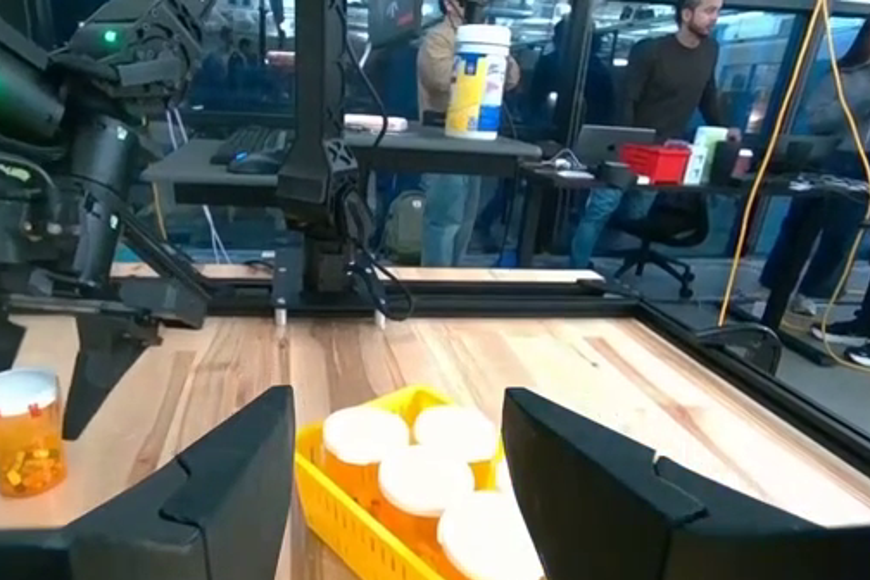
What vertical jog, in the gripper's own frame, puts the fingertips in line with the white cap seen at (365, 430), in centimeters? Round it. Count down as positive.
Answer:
11
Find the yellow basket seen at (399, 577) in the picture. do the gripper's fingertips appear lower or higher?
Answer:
Higher.
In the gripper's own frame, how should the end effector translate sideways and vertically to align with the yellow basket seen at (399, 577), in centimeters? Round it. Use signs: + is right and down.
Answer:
(1, 14)
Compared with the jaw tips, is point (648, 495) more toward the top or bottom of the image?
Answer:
Bottom.
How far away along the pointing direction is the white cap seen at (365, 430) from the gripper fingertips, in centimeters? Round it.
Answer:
16
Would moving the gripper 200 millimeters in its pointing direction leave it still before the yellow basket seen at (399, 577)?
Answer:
No.
